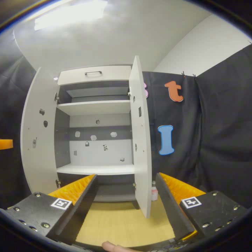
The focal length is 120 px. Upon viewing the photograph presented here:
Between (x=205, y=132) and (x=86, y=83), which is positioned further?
(x=205, y=132)

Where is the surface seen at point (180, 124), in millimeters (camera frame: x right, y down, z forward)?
(557, -21, 1051)

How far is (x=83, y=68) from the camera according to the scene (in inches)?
25.80

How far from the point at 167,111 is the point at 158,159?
1.734ft

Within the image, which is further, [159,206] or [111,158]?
[111,158]

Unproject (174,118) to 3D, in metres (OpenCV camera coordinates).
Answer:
(0.488, -0.084, 1.053)

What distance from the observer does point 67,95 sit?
0.822 meters

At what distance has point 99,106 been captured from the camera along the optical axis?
731mm

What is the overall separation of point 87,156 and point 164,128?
2.466 feet

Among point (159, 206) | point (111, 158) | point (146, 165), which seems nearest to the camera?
point (146, 165)

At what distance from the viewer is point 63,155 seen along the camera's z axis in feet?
2.439

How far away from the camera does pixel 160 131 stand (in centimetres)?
101.9

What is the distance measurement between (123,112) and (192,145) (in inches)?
31.66

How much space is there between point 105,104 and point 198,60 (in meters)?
1.486

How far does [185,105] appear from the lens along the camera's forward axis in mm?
1066

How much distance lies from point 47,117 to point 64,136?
26.1 cm

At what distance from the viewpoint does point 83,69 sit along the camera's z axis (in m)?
0.655

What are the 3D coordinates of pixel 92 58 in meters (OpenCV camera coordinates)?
(-0.754, -1.729, 1.987)

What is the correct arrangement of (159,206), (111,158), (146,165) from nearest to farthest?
(146,165)
(159,206)
(111,158)

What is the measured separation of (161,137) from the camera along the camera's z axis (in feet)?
3.319

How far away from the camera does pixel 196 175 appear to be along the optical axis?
38.06 inches

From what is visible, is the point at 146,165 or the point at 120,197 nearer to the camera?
the point at 146,165

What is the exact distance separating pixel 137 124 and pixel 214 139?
35.17 inches
